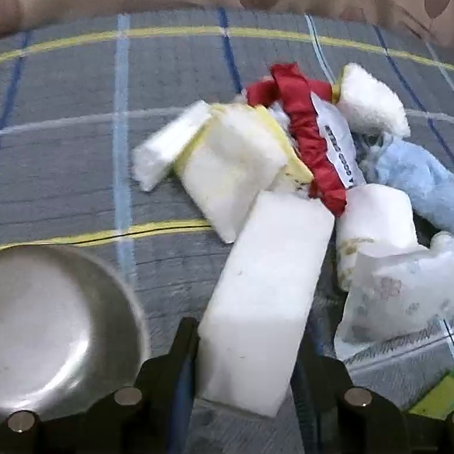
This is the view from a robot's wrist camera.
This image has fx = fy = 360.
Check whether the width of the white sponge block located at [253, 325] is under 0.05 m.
yes
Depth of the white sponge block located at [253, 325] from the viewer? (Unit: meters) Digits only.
0.087
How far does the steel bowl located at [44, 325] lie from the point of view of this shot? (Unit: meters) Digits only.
0.143
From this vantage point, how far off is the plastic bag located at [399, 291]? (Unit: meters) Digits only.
0.165
